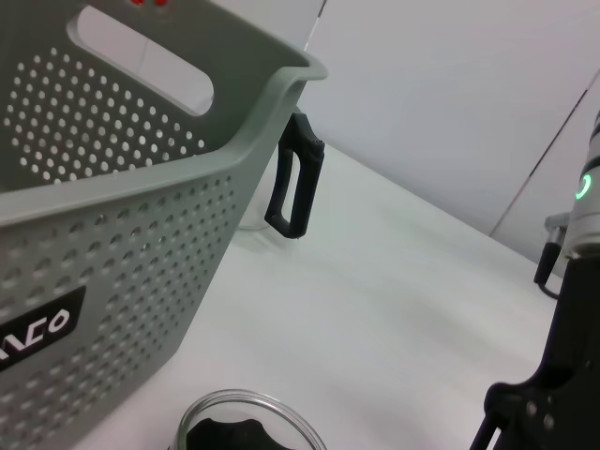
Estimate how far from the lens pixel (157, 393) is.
The camera is 0.322 m from pixel (157, 393).
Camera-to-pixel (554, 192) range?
Roughly 0.817 m.
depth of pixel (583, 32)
The depth is 0.749 m.
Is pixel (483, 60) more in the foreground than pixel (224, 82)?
No.
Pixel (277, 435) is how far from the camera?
About 0.333 m.
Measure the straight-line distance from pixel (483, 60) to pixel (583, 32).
roughly 0.127 m
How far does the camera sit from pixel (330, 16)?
0.861 m.
